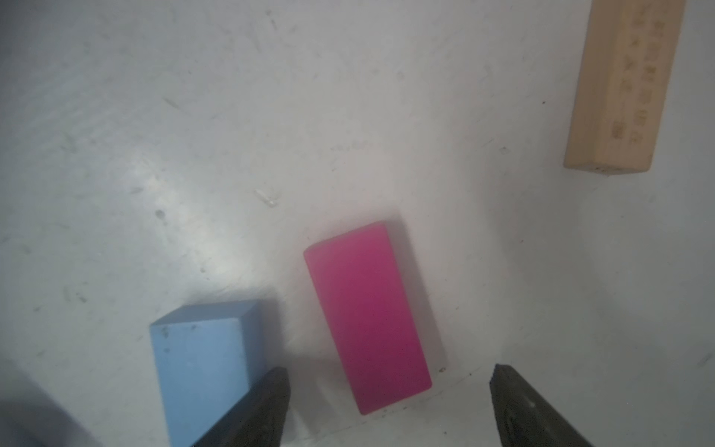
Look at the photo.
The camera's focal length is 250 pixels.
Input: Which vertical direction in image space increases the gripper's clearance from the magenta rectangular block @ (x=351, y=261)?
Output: down
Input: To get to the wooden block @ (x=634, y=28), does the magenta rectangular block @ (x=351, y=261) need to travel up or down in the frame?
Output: up
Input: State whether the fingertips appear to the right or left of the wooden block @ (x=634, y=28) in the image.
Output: left
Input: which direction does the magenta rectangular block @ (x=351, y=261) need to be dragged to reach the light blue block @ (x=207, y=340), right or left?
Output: left
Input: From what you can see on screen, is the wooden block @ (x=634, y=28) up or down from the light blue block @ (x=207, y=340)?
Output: up
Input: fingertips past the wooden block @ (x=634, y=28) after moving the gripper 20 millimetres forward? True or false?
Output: false
